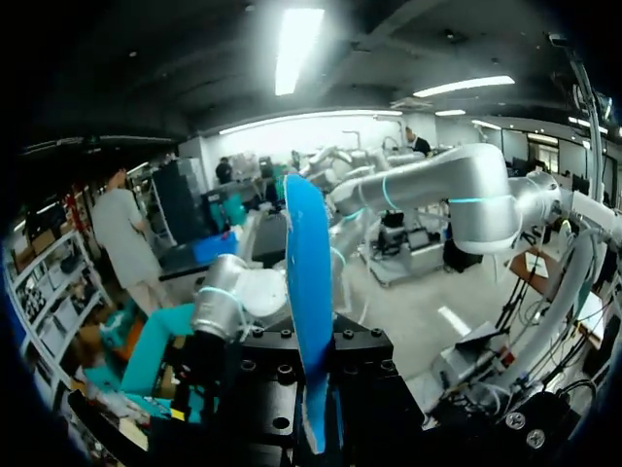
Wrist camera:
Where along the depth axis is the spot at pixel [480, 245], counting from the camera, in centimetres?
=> ~23.9 centimetres
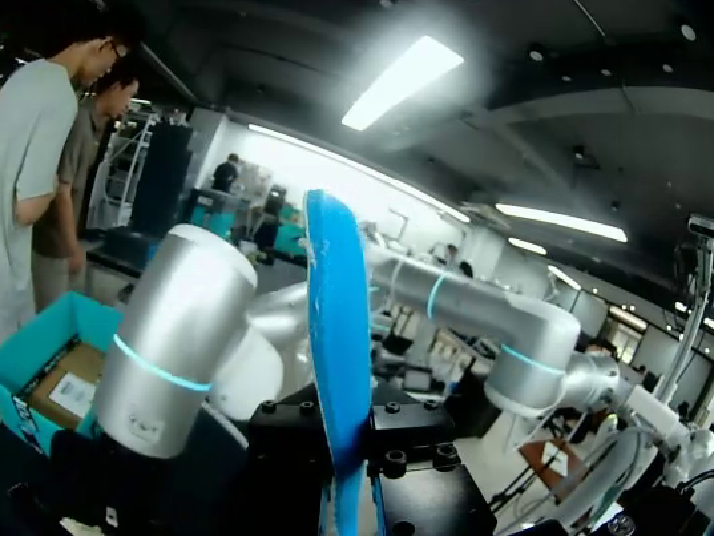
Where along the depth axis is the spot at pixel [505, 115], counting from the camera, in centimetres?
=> ~209.4 centimetres
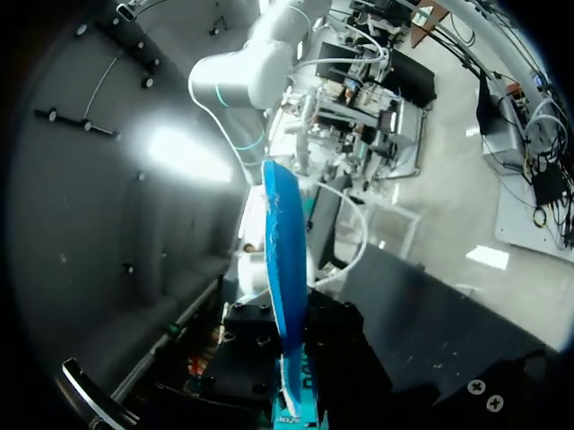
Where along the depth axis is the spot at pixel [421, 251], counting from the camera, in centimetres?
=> ~117.7 centimetres
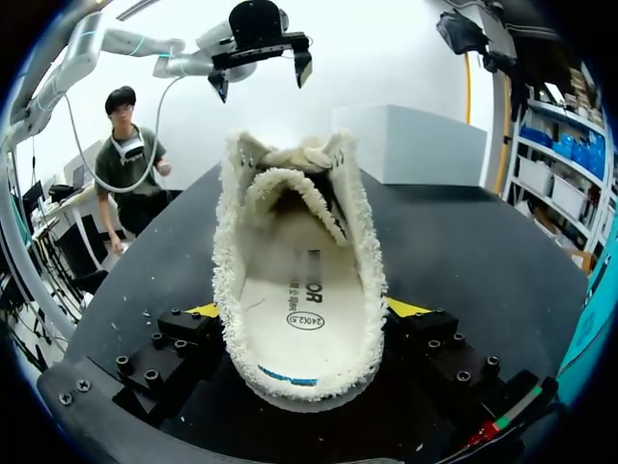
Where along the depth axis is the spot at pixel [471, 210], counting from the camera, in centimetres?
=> ~25.0 centimetres
